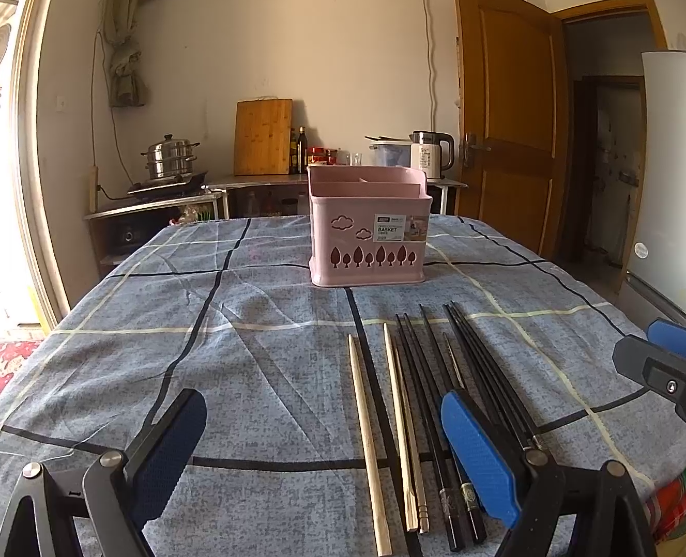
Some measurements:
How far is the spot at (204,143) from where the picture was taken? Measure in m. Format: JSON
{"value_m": 1.59}
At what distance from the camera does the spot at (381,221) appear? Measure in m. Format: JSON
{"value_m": 0.37}
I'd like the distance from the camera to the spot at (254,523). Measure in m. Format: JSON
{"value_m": 0.12}
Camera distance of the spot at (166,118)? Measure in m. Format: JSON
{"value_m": 1.48}
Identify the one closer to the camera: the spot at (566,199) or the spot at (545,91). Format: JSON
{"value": "spot at (545,91)"}
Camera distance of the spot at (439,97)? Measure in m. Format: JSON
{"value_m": 1.65}
